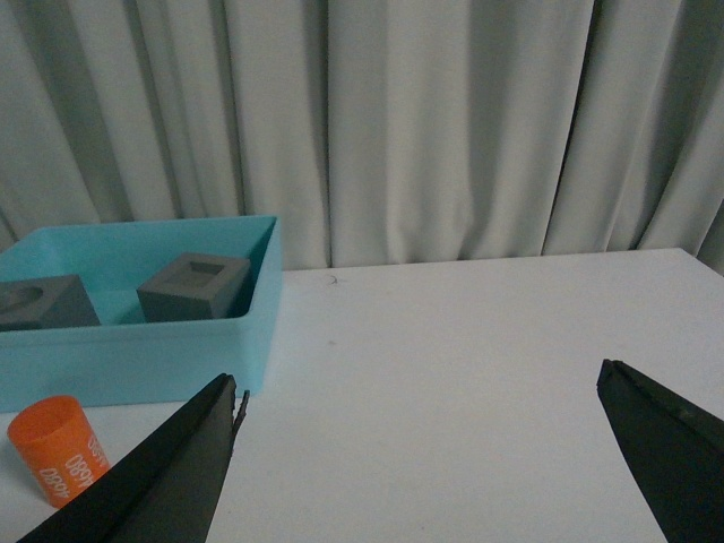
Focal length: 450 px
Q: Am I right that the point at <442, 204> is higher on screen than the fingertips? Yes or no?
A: Yes.
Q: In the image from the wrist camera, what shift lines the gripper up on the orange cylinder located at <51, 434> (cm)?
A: The move is 23.7 centimeters left and 19.4 centimeters down.
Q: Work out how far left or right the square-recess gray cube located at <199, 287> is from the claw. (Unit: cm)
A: From here, 18.5 centimeters left.
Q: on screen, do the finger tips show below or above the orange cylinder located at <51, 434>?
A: The finger tips appear above the orange cylinder located at <51, 434> in the camera image.
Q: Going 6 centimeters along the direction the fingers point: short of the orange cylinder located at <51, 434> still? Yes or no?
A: yes
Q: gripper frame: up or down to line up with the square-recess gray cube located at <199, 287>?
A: In the tool frame, the vertical direction toward the square-recess gray cube located at <199, 287> is down.
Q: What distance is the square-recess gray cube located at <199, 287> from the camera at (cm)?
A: I'd estimate 48.5 centimeters.
